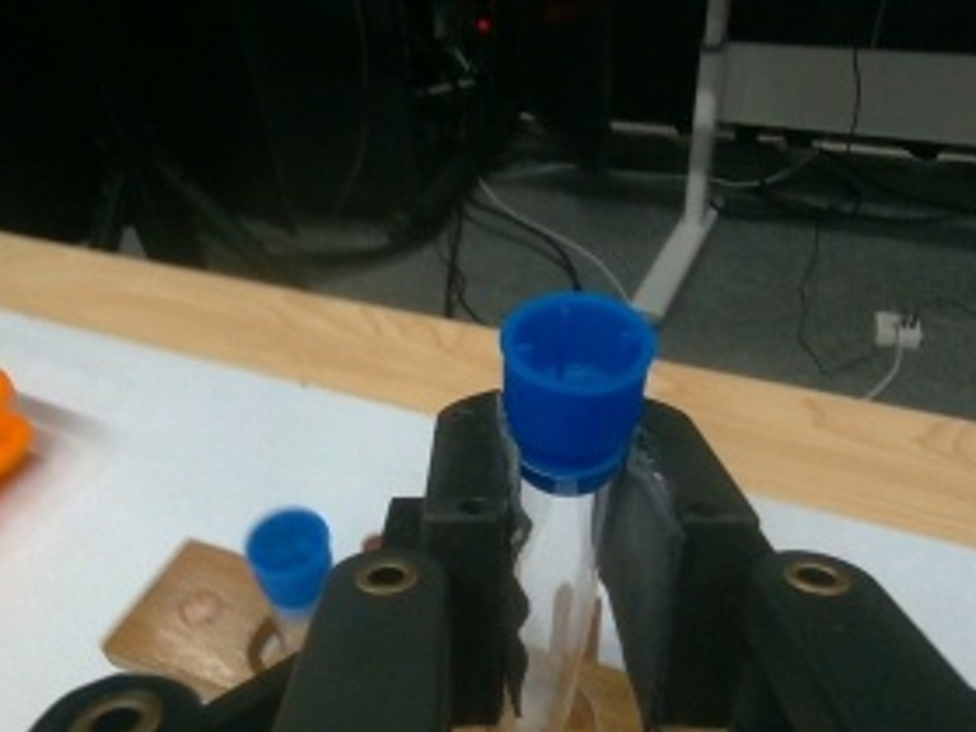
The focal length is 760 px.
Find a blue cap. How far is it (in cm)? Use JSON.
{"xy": [578, 337], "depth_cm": 7.7}
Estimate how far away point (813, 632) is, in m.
0.06
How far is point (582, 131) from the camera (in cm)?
164.5
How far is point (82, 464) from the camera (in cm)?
35.4
